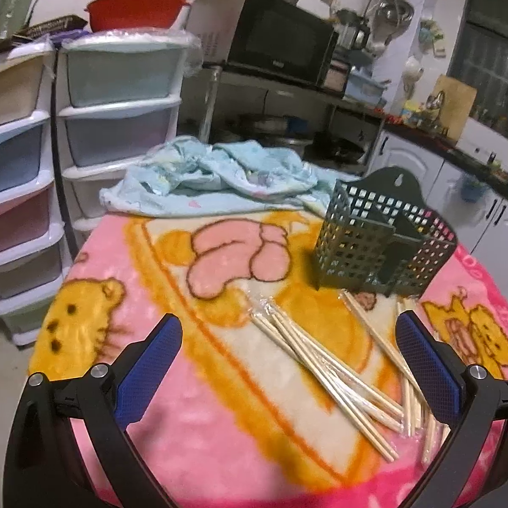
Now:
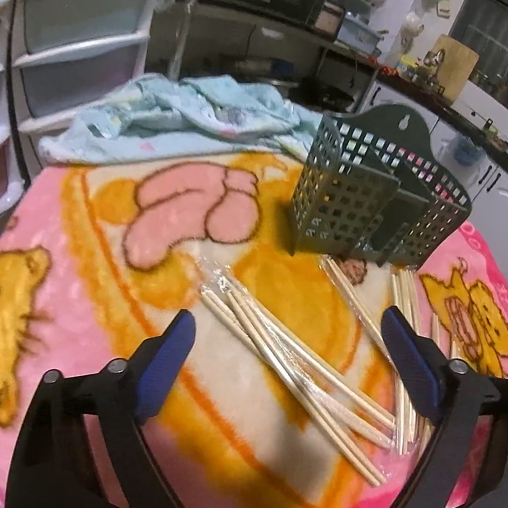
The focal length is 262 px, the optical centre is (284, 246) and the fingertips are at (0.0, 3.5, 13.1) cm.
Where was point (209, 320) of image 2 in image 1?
[258, 334]
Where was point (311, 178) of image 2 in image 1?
[330, 230]
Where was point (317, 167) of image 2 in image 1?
[334, 222]
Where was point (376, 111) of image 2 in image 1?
[376, 174]
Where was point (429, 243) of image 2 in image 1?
[426, 275]
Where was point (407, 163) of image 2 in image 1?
[404, 212]
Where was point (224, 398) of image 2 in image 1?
[270, 388]
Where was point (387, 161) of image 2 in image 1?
[387, 213]
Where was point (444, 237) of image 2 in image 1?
[438, 269]
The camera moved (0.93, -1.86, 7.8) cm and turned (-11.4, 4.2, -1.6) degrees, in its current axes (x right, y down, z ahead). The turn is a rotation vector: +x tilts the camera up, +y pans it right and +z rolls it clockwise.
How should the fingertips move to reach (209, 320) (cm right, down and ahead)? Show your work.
Match in image 1: (258, 334)
Lens distortion: small
With the camera's turn undone = (258, 334) rotated by (11.4, -4.2, 1.6) degrees = (238, 279)
Shift in y = 279 - 320 = -41 px
Pixels from centre = 279 - 246 = 33 px
Depth = (focal length * move down - pixels from centre * move ahead) / shift = (262 * (-1.86) - 33 * 7.8) / (-41) = (-487.32 - 257.4) / (-41) = -744.72 / (-41) = 18.2 cm
Right of the camera ~ -5.5 cm
Down from the camera ~ 5.4 cm
From the fingertips = (right, down, depth) - fingertips = (-5.5, 5.4, 18.2) - (0.0, 3.5, 13.1) = (-5.5, 1.9, 5.1) cm
Between the fingers? no
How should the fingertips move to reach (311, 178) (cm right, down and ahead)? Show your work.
Match in image 1: (330, 230)
Lens distortion: small
With the camera's turn undone = (330, 230) rotated by (11.4, -4.2, 1.6) degrees = (313, 178)
Shift in x = 313 - 311 = 2 px, too small to triangulate
Estimated depth ~ 23.5 cm
Right of the camera ~ 2.5 cm
Down from the camera ~ -6.3 cm
From the fingertips = (right, down, depth) - fingertips = (2.5, -6.3, 23.5) - (0.0, 3.5, 13.1) = (2.5, -9.8, 10.4) cm
Between the fingers? no
